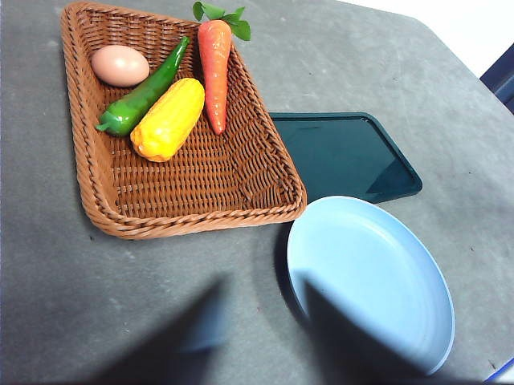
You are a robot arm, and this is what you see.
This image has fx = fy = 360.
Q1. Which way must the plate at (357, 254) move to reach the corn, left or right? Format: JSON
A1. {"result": "left"}

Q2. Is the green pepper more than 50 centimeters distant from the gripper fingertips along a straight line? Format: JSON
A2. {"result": false}

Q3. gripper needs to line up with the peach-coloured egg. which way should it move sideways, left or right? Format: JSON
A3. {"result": "left"}

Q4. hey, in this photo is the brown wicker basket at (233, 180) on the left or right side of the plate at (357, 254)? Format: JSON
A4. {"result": "left"}

